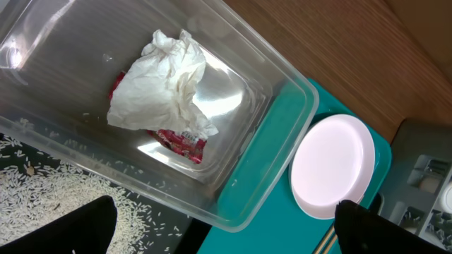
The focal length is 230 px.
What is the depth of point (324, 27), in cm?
37.5
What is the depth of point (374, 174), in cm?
45.7
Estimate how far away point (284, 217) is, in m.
0.398
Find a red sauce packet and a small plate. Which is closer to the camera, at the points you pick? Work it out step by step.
Red sauce packet: pixel (184, 144), depth ≈ 27.5 cm
Small plate: pixel (332, 166), depth ≈ 41.6 cm
Compare the depths: 27.5 < 41.6
Closer: red sauce packet
